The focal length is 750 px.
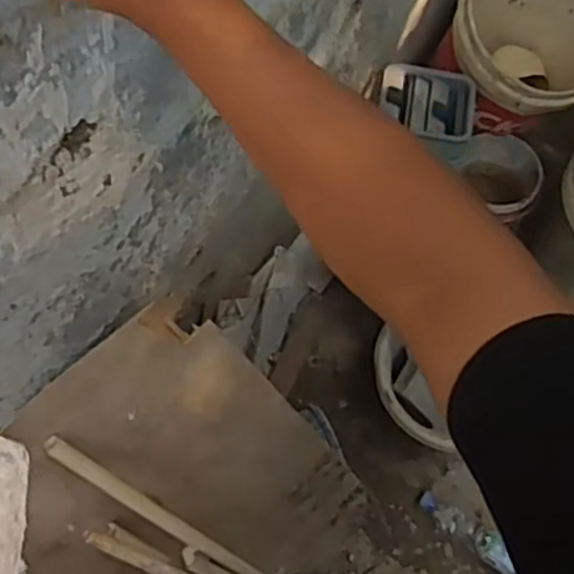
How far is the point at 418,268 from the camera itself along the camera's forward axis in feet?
1.216

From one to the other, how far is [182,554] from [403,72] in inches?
38.08

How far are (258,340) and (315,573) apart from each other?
0.452 m

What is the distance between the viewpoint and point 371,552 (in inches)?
58.78

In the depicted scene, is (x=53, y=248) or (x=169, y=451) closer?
(x=53, y=248)

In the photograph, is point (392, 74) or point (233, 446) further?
point (392, 74)

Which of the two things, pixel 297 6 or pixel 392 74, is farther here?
pixel 392 74

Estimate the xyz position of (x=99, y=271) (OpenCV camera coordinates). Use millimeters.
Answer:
(-227, -20, 930)

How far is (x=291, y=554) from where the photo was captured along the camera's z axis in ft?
4.618

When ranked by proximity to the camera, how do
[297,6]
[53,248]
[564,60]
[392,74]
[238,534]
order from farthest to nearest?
[564,60] → [392,74] → [238,534] → [297,6] → [53,248]

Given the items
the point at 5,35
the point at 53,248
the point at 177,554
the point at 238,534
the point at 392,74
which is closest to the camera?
the point at 5,35

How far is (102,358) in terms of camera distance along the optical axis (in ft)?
3.295

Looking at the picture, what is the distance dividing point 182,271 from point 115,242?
0.861ft

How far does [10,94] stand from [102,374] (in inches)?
19.03

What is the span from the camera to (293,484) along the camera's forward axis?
1352 mm

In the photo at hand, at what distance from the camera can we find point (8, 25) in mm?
562

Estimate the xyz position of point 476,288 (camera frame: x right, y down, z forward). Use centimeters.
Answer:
(9.1, 0.1, 35.4)

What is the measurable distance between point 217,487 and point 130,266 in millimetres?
451

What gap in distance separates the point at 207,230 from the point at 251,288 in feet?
1.131

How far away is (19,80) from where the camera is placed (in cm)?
60.9

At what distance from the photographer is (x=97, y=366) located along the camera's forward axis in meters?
1.004

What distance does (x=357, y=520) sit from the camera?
1.453 m

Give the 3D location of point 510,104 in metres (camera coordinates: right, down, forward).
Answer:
(0.445, -0.363, 1.438)
